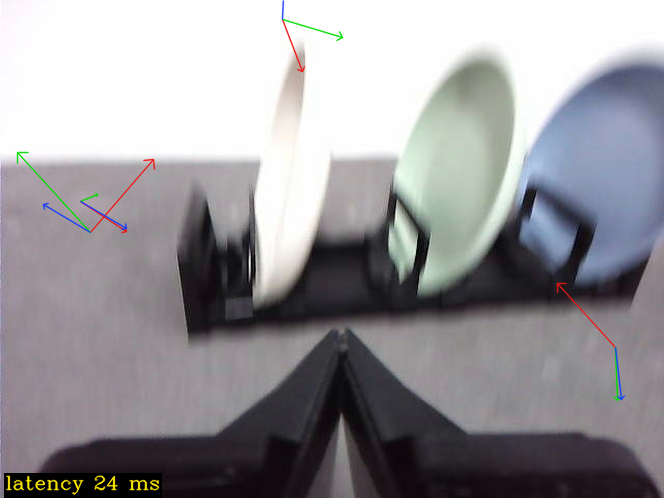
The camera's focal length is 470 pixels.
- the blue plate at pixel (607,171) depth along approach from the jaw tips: 0.347 meters.
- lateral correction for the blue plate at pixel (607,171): Right.
